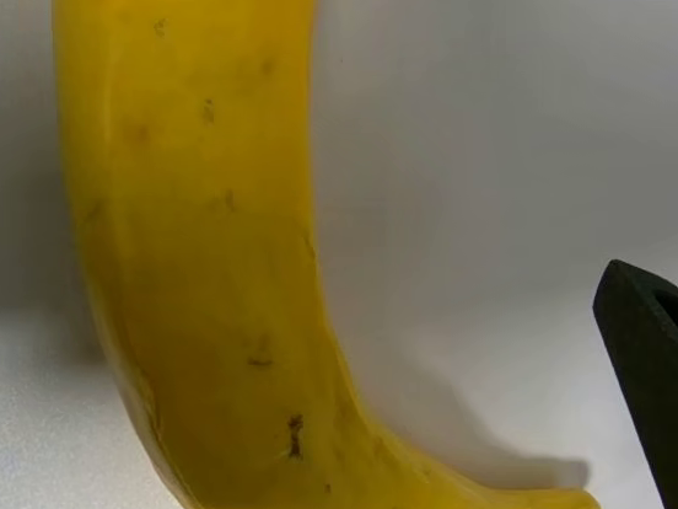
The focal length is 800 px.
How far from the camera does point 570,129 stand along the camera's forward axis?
184 mm

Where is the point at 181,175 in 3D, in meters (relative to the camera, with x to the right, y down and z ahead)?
(-0.020, -0.010, 0.098)

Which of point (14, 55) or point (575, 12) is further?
point (575, 12)

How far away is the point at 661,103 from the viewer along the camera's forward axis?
7.54 inches

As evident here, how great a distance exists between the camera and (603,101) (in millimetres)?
185

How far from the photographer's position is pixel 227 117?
0.099 metres

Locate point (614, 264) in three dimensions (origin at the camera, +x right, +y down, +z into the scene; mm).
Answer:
(43, 2, 136)

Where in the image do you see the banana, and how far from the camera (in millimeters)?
(215, 278), 103 millimeters

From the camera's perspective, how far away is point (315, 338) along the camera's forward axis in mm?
116

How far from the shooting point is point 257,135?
102 mm

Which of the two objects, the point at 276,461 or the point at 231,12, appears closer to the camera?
the point at 231,12

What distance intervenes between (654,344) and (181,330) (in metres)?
0.067

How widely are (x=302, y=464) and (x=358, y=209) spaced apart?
64mm

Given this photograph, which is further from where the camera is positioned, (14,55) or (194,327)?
(14,55)

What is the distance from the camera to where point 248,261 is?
0.344 feet

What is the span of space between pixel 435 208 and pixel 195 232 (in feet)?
0.276

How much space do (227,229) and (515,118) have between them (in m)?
0.094

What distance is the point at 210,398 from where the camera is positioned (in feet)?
0.357
